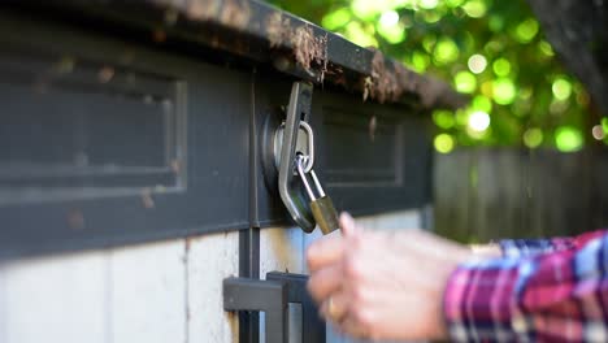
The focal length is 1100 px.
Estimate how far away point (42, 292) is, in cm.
68.3
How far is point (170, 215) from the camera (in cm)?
78.7
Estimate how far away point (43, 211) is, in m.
0.676
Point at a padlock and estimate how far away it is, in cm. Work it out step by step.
Position in the image: (320, 200)
Edge pixels: (298, 155), (331, 231)
Size in the image = sqrt((331 - 298)**2 + (231 - 155)**2) = 83 px
True size ~ 6.8 cm
Depth = focal length * true size / size in the image = 1100 * 6.8 / 83 = 90.1 cm
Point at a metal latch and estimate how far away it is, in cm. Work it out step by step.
Position in the image: (302, 165)
Edge pixels: (294, 83), (311, 231)
Size in the image = sqrt((311 - 294)**2 + (231 - 83)**2) = 149 px
True size ~ 12.3 cm
Depth = focal length * true size / size in the image = 1100 * 12.3 / 149 = 90.8 cm
